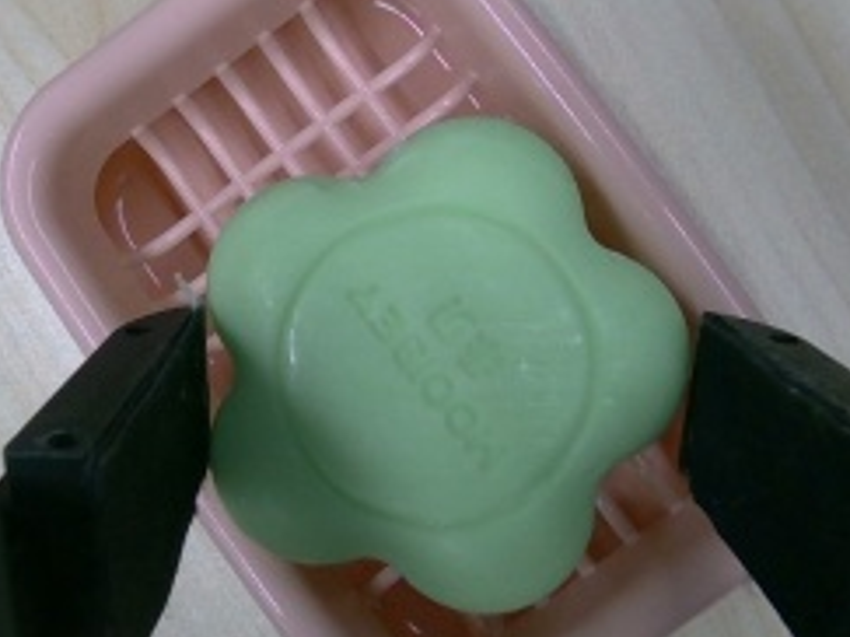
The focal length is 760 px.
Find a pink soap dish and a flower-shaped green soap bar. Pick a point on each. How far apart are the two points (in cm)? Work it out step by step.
Pink soap dish: pixel (351, 29), depth ≈ 12.5 cm
Flower-shaped green soap bar: pixel (459, 344), depth ≈ 9.3 cm
Difference in the image plane ≈ 5.2 cm
Depth difference = 12.5 - 9.3 = 3.2 cm
Straight-line distance = sqrt(difference in the image plane^2 + depth difference^2) = sqrt(5.2^2 + 3.2^2) = 6.1 cm
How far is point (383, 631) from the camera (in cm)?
11.8
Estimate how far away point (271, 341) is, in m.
0.096
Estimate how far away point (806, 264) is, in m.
0.140
